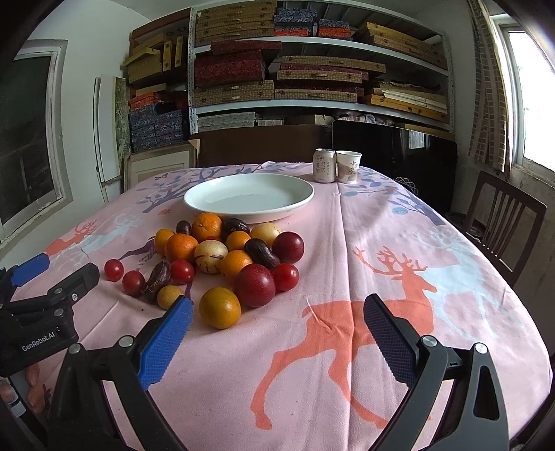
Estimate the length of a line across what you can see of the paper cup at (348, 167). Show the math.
Physical size ≈ 5.8 cm
Endpoints: (336, 166), (358, 168)
Apparent size = √((358 - 336)² + (168 - 166)²) = 22 px
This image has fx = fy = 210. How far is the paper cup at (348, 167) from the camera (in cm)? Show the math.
Distance = focal length · physical size / apparent size = 210 · 5.8 / 22 = 55.4 cm
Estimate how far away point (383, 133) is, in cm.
108.2
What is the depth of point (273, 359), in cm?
14.4
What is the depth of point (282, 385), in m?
0.12
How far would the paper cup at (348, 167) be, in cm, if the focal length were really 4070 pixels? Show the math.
Distance = focal length · physical size / apparent size = 4070 · 5.8 / 22 = 1073.0 cm
